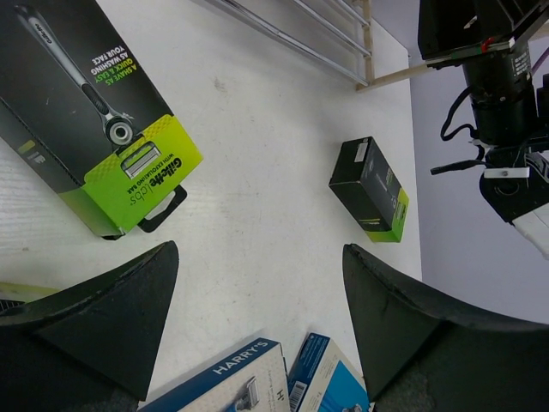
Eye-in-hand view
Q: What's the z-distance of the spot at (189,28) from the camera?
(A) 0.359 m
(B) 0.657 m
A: A
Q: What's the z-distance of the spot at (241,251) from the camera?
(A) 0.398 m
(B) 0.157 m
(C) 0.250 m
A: A
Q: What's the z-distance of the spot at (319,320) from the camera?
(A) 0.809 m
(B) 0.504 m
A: B
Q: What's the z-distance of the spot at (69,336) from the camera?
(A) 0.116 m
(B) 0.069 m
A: B
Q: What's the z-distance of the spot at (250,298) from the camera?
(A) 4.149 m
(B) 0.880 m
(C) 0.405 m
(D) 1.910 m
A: C
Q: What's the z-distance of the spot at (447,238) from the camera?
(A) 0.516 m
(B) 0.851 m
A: B
